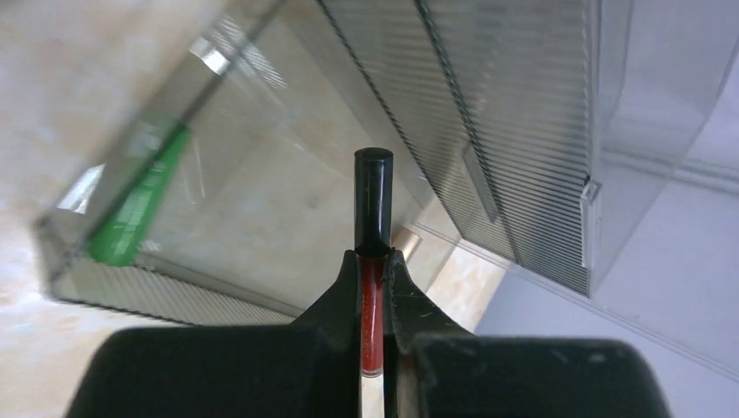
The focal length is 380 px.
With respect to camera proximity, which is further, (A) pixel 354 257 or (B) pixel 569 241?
(B) pixel 569 241

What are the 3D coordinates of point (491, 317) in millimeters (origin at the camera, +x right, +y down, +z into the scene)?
(201, 188, 649)

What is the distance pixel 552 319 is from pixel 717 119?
35.7 cm

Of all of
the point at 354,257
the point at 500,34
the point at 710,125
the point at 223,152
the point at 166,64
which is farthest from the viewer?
the point at 710,125

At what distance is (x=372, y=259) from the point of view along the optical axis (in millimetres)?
125

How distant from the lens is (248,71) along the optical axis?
0.20 meters

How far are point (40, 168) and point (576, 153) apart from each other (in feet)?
0.66

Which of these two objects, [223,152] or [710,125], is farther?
[710,125]

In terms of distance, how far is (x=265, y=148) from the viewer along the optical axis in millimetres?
218

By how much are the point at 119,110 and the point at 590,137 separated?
18.4 cm

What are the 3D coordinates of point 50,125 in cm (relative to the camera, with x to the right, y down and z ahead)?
(-12.8, -3.3, 14.6)

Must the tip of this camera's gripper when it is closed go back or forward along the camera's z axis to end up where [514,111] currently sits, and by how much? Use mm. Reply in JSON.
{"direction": "back", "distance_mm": 22}

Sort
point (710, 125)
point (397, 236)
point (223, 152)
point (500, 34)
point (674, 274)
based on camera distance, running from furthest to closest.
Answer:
1. point (674, 274)
2. point (710, 125)
3. point (397, 236)
4. point (223, 152)
5. point (500, 34)

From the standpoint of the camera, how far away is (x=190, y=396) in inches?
1.18

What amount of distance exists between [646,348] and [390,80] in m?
0.59

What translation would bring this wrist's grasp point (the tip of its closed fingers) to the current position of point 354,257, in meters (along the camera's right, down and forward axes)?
(-0.007, -0.003, -0.019)

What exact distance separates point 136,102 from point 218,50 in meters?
0.04

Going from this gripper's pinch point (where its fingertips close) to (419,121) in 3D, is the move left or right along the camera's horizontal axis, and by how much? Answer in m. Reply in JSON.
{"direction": "right", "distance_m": 0.021}

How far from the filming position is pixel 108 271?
180 mm

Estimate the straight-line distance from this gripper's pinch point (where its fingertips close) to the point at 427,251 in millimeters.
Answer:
257

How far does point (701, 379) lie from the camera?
0.49m

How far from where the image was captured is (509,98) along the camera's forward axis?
0.405 ft

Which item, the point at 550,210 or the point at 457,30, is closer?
the point at 457,30

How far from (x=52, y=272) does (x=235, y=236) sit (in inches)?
3.35

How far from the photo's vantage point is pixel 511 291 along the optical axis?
2.157 feet

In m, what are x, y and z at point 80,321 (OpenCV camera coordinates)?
(-0.142, 0.054, 0.179)

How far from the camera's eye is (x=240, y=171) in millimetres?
212
